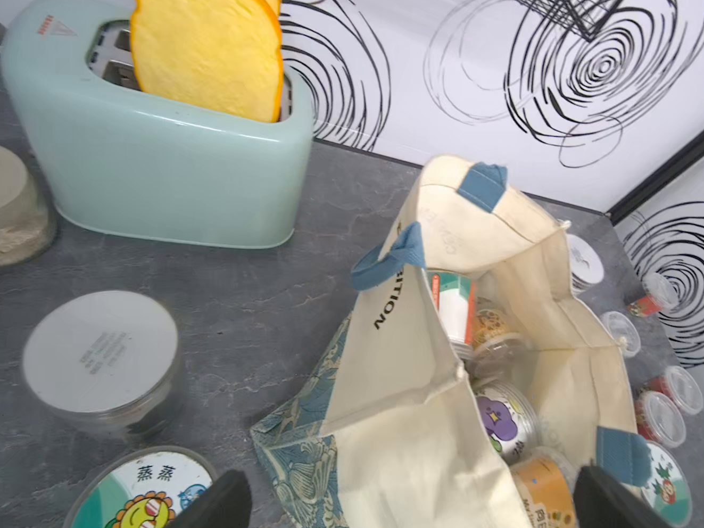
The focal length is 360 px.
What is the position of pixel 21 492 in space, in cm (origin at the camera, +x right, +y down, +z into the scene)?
(-24.0, 15.8, 30.0)

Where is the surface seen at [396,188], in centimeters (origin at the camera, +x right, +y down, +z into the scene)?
(7.8, -11.5, 59.2)

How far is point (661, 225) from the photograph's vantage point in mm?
687

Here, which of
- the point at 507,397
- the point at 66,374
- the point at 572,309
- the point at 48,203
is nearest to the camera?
the point at 66,374

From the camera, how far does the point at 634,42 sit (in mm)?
499

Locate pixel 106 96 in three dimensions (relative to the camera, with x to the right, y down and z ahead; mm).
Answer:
(-176, -115, 301)

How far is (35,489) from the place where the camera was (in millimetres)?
303

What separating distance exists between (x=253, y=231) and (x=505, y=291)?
295 mm

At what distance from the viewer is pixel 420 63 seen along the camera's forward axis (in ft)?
1.785

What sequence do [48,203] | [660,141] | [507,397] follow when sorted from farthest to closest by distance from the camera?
[660,141], [48,203], [507,397]

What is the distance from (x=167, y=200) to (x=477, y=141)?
513 millimetres

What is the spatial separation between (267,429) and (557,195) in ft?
2.393

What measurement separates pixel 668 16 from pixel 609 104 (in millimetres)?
136

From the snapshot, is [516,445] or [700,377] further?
[700,377]

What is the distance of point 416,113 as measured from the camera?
0.606m

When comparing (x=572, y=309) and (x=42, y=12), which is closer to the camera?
(x=572, y=309)

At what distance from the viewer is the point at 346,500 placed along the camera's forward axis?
0.266m

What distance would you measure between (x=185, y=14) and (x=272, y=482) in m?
0.358

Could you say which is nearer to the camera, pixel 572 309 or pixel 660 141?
pixel 572 309

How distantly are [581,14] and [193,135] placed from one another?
1.759 feet

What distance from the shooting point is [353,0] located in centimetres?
48.6

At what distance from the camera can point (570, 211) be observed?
0.719m

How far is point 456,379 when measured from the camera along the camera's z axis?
7.58 inches
